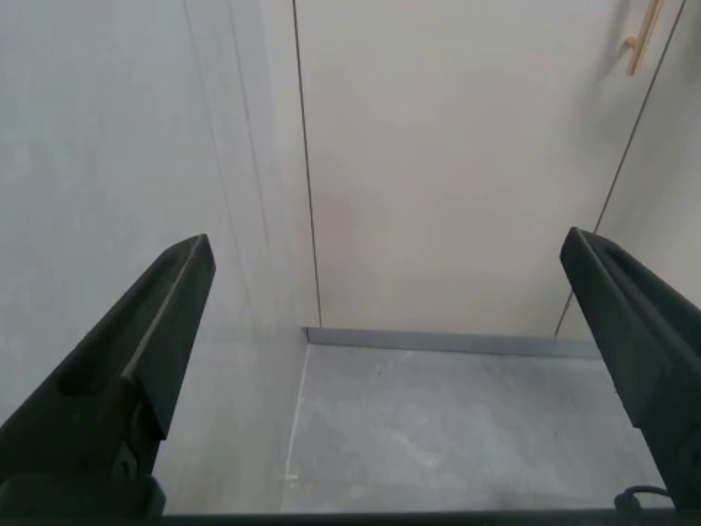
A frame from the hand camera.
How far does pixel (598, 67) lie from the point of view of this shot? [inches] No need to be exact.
20 inches from the camera.
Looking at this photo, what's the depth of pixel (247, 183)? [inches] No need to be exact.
That's 18 inches.
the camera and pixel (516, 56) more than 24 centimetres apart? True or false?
true
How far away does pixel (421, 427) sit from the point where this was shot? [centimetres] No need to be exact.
The camera is 80 centimetres from pixel (421, 427).
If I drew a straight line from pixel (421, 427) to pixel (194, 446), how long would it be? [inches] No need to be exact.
It comes to 20 inches.
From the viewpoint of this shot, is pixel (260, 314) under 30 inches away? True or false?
true
